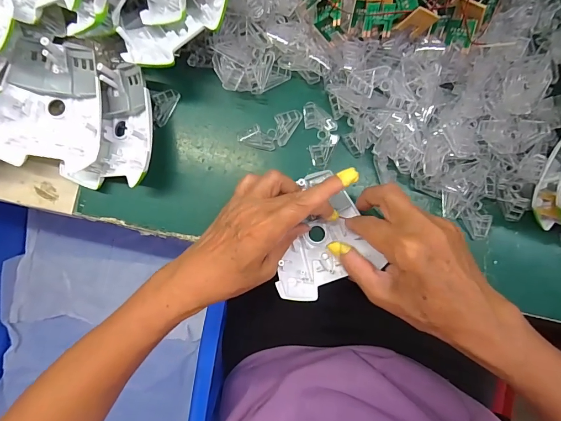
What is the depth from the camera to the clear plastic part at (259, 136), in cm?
33.5
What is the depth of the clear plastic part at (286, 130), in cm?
33.6
